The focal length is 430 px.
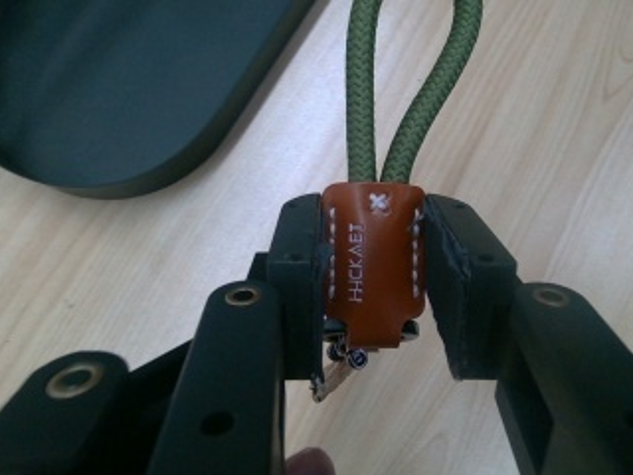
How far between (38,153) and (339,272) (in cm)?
23.2

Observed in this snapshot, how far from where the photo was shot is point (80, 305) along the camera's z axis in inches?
9.46

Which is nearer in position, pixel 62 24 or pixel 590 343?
pixel 590 343

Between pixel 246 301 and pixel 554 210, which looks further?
pixel 554 210

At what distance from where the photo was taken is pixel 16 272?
0.244 m

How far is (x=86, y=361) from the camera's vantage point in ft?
0.213

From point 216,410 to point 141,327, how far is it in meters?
0.204

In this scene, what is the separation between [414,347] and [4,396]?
0.715 ft

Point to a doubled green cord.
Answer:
(420, 119)

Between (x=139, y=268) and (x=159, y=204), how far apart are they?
1.44 inches

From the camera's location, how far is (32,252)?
0.245 m

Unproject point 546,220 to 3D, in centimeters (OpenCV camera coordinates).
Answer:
(13.3, -1.0, 23.8)

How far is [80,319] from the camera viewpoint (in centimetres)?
24.0

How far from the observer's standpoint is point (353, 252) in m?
0.094

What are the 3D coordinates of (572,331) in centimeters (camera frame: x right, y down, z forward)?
(4.0, 1.5, 6.4)

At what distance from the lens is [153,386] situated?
0.070 metres

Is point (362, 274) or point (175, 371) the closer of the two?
point (175, 371)

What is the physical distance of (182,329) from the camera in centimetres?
23.7
